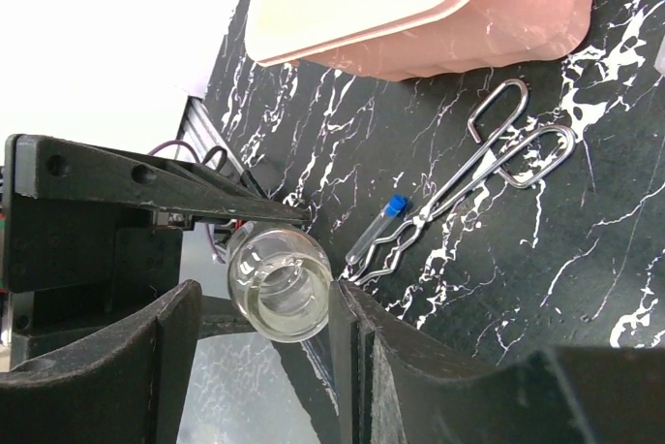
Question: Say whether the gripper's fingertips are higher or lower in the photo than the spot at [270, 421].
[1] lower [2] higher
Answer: 2

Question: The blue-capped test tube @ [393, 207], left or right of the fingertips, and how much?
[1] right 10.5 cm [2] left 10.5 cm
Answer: 1

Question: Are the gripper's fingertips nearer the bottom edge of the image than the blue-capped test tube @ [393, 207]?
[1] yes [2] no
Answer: 1

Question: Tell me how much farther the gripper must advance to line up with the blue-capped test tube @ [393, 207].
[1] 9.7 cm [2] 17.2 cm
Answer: 2

